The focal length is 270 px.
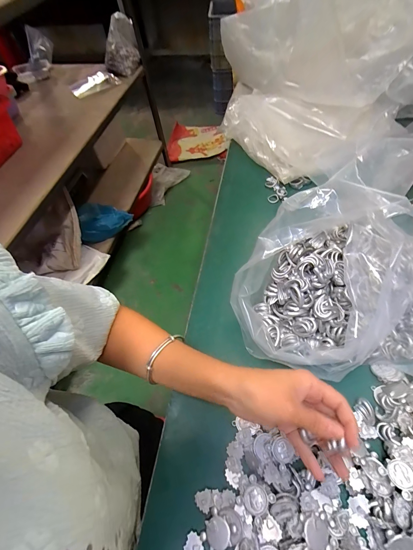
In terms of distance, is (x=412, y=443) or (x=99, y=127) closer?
(x=412, y=443)

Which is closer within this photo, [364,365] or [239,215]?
[364,365]

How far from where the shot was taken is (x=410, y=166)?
0.485 meters

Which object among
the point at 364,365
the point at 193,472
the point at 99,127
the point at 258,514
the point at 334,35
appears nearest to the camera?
the point at 258,514

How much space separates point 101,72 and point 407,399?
1.551 meters

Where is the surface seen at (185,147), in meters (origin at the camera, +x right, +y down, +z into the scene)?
(-0.130, -0.804, 1.700)

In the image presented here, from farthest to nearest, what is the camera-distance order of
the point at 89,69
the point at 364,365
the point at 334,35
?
the point at 89,69
the point at 334,35
the point at 364,365

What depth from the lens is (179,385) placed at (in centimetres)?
30.0

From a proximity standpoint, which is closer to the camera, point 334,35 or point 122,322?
point 122,322

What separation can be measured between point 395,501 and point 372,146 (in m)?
0.566

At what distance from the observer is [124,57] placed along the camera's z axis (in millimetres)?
1073

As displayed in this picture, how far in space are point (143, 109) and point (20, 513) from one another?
2049 millimetres

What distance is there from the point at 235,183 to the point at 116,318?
1.231 ft

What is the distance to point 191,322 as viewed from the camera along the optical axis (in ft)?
1.381

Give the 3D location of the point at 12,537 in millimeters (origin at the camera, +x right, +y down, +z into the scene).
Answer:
(-102, 138, 143)

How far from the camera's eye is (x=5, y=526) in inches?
5.61

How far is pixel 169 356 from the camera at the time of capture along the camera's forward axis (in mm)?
302

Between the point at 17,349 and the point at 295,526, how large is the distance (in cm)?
30.8

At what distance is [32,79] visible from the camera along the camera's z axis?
4.036ft

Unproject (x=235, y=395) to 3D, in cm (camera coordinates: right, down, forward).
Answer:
(2.7, 11.4, 25.5)

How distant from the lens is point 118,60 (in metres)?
1.098

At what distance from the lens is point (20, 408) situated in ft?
0.586

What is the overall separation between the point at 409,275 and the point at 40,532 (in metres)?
0.438
